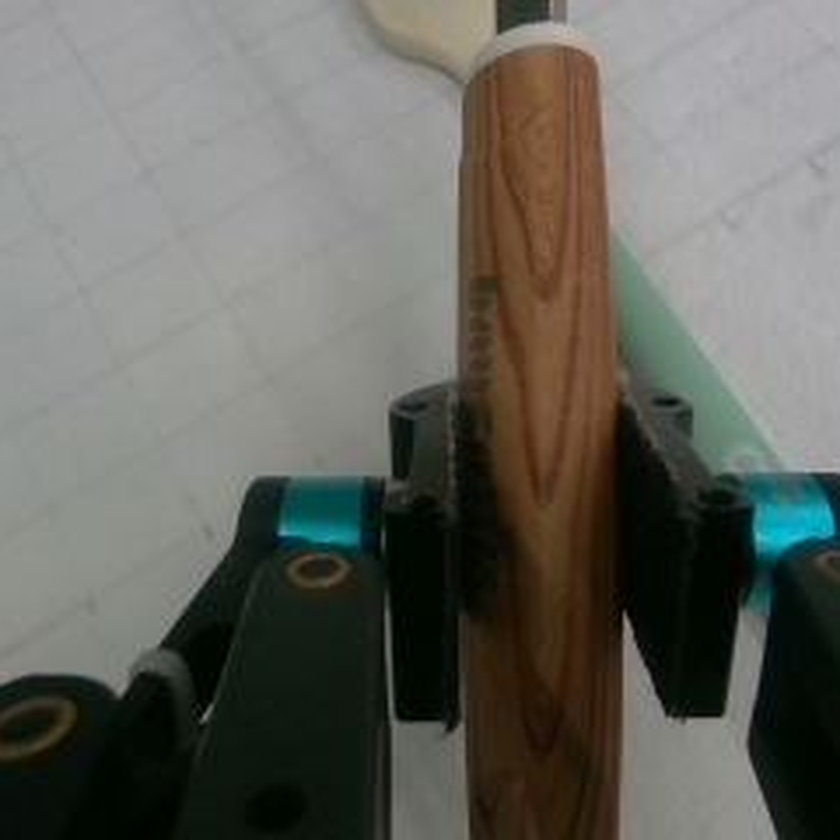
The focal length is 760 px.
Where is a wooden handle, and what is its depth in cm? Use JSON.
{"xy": [533, 446], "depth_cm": 8.3}
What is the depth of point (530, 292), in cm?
8.5
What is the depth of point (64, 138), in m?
0.171
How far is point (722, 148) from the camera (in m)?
0.161
